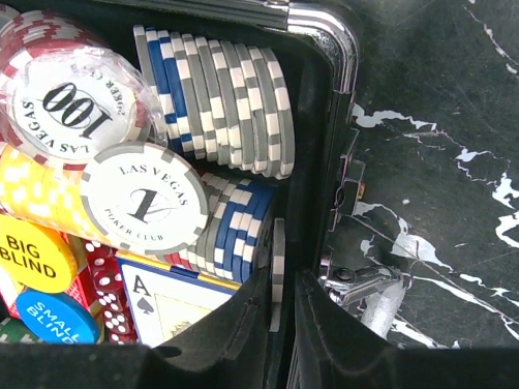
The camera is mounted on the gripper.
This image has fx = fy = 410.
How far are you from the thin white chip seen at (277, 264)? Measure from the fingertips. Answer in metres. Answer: Estimated at 0.021 metres.
